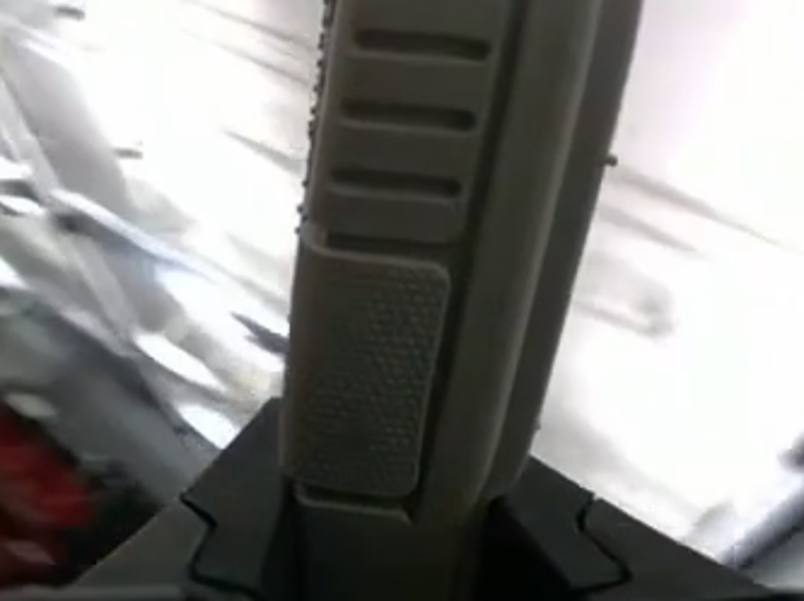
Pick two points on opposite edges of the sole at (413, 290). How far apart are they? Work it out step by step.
True span ≈ 2.5 cm
Edge pixels: (298, 271), (563, 315)
Span in pixels = √((563 - 298)² + (315 - 271)²) = 269 px
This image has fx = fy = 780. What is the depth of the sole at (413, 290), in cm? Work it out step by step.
Depth = focal length × true span / span in pixels = 780 × 2.5 / 269 = 7.2 cm
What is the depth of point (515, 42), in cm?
6.5
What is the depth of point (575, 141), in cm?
6.9
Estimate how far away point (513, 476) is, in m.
0.078
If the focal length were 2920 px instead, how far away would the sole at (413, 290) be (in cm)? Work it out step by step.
Depth = focal length × true span / span in pixels = 2920 × 2.5 / 269 = 27.1 cm
